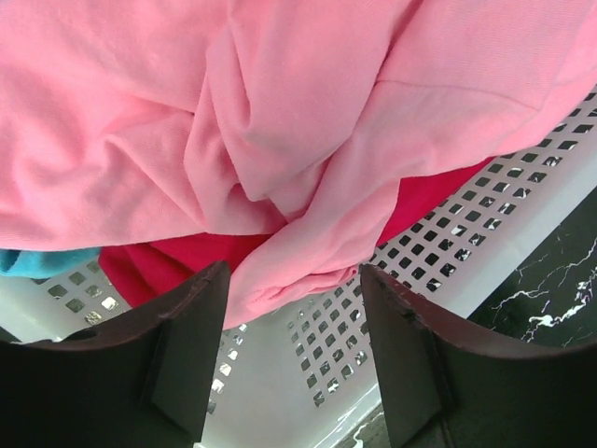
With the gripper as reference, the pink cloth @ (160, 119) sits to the left.
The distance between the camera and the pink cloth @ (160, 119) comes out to 0.145 m.
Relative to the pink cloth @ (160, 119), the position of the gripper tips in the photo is lower.
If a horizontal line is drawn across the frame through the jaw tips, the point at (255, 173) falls above it.
